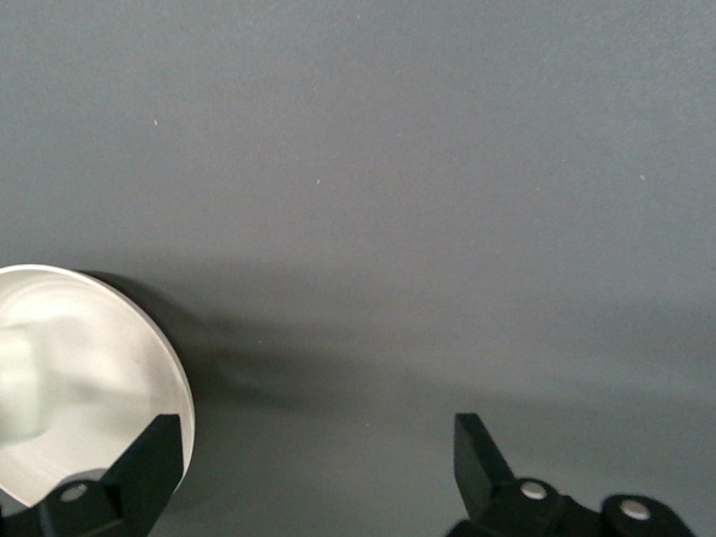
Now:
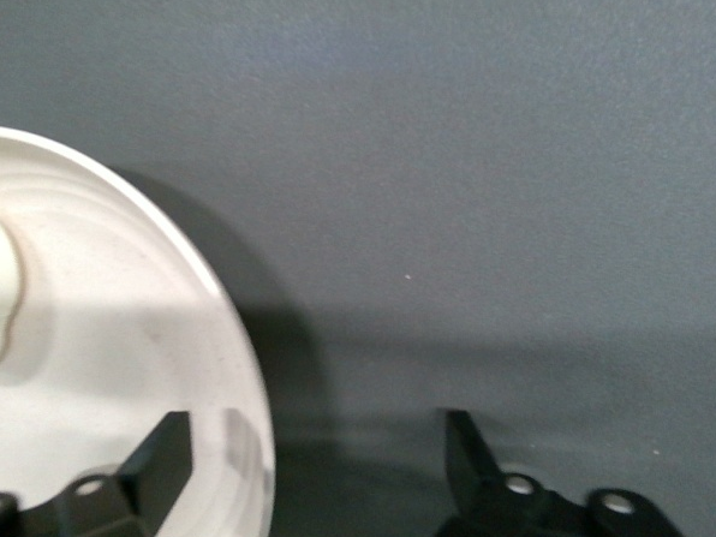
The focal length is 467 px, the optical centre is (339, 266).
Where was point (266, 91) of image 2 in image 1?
[191, 245]
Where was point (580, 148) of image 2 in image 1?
[339, 289]
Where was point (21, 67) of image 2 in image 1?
[57, 213]
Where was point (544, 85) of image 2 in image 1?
[323, 259]
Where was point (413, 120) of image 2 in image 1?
[263, 268]
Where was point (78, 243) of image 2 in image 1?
[92, 312]
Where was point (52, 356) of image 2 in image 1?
[77, 367]
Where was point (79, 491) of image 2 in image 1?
on the gripper
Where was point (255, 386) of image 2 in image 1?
[185, 390]
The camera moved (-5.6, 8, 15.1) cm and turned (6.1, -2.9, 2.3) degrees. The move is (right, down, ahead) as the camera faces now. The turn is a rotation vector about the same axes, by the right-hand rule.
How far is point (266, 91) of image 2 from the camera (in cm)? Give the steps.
Match in image 1: (191, 245)
Lens distortion: small
Corrected for the turn = (191, 245) rotated by (-6.1, 2.9, -2.3) degrees = (217, 300)
Parallax in y = 300 - 91 = 209 px
Pixels from centre = 300 - 266 = 34 px
Depth = (focal length × move down - pixels from centre × move ahead) / parallax = (467 × 8 - 34 × 15.1) / 209 = (3736 - 513.4) / 209 = 3222.6 / 209 = 15.4 cm
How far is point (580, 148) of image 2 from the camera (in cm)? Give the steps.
Match in image 1: (339, 289)
Lens distortion: small
Corrected for the turn = (339, 289) rotated by (-6.1, 2.9, -2.3) degrees = (365, 339)
Parallax in x = 365 - 580 = -215 px
Pixels from centre = 365 - 339 = 26 px
Depth = (focal length × move right - pixels from centre × move ahead) / parallax = (467 × (-5.6) - 26 × 15.1) / (-215) = (-2615.2 - 392.6) / (-215) = -3007.8 / (-215) = 14.0 cm
